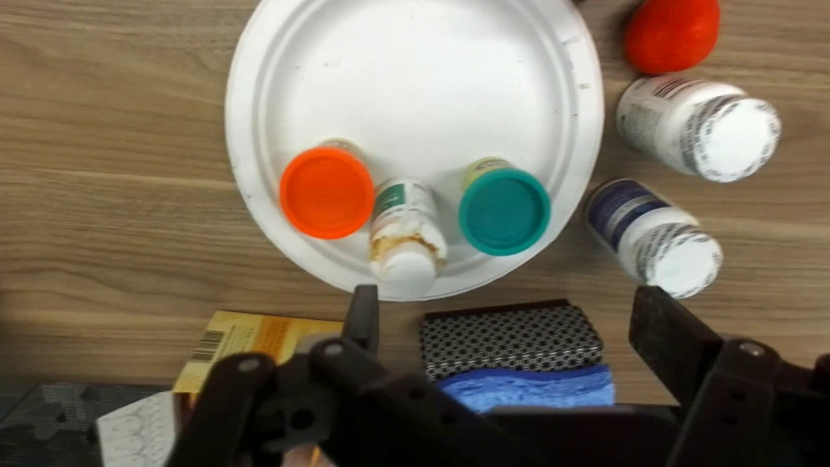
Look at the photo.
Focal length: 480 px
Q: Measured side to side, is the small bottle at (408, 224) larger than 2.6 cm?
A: yes
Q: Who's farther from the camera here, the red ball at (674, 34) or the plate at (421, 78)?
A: the plate
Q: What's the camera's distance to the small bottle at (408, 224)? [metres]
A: 0.241 m
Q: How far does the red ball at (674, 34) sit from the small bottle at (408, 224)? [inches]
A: 6.5 in
